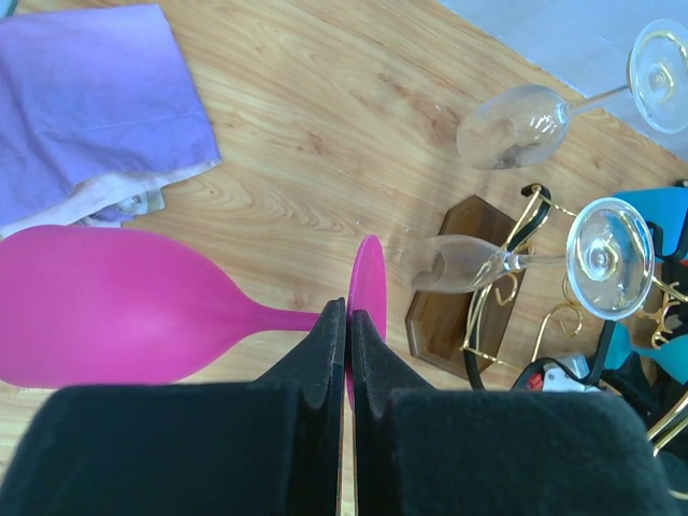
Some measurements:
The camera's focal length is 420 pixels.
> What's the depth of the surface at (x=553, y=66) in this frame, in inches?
22.9 inches
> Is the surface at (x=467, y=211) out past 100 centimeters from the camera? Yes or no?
No
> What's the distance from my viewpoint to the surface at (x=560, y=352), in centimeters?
58.9 centimeters
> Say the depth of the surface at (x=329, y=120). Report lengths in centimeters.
46.9 centimeters
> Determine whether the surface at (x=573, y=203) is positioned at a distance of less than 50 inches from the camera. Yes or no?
Yes
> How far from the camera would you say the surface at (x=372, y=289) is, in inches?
6.6 inches
